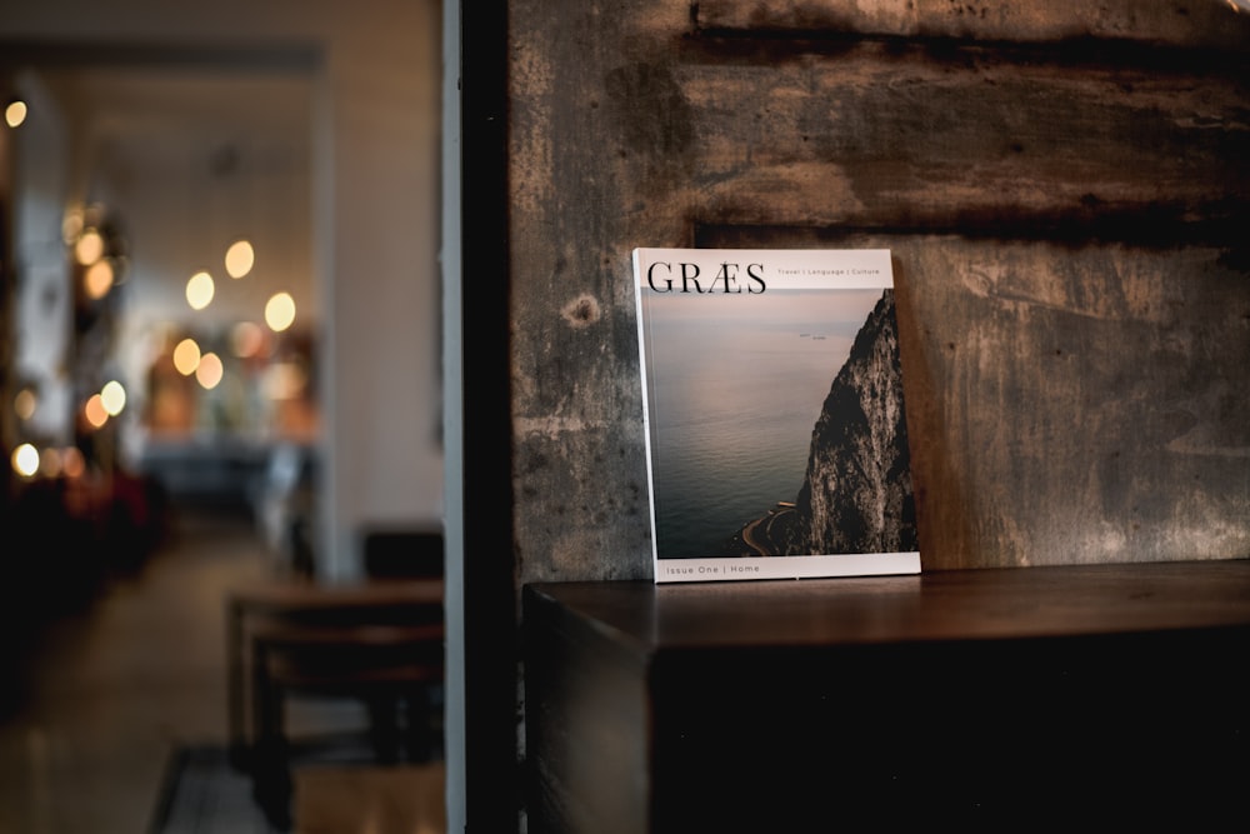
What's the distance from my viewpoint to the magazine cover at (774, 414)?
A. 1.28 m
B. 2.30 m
A
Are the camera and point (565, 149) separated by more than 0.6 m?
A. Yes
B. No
A
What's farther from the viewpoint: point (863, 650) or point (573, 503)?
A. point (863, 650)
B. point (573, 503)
B
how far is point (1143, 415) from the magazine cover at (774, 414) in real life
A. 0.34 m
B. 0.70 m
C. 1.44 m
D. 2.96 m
A
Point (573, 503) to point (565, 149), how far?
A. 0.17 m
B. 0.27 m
B
